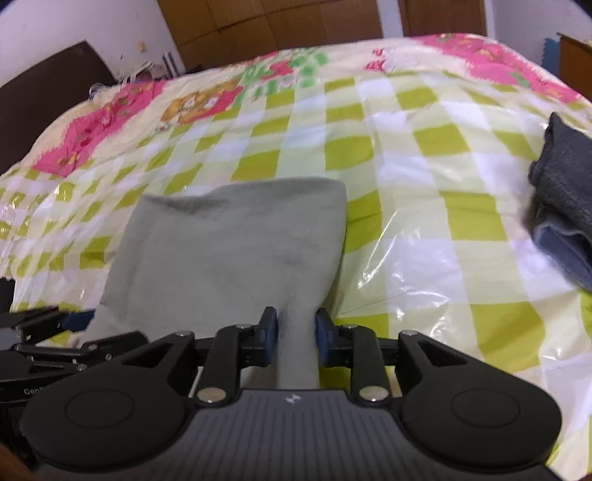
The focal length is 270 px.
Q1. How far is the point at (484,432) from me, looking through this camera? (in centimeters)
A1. 4 centimeters

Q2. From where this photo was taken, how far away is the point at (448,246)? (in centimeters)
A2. 19 centimeters

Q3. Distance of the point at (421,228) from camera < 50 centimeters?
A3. Yes

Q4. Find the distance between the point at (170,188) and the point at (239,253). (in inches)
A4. 9 inches

